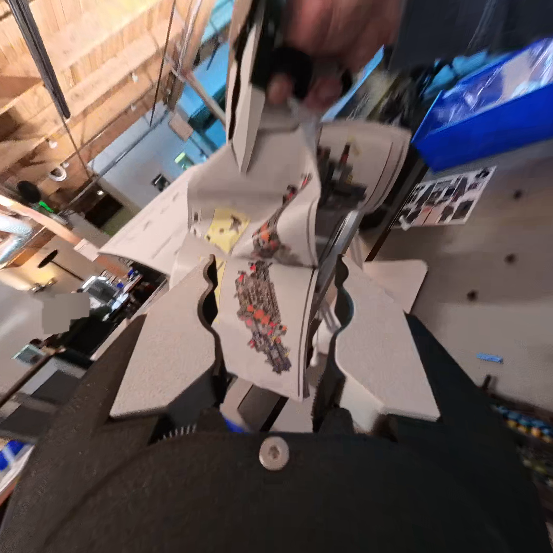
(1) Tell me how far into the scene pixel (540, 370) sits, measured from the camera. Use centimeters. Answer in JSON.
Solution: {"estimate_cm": 26.5}
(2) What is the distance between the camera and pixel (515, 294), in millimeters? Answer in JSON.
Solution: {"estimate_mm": 327}
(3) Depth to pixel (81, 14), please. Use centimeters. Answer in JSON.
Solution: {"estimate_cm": 337.4}
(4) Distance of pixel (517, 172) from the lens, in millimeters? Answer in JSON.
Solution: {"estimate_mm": 453}
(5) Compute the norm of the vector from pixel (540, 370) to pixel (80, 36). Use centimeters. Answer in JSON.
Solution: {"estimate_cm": 544.9}
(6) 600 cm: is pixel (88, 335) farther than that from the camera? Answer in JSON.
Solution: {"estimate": false}
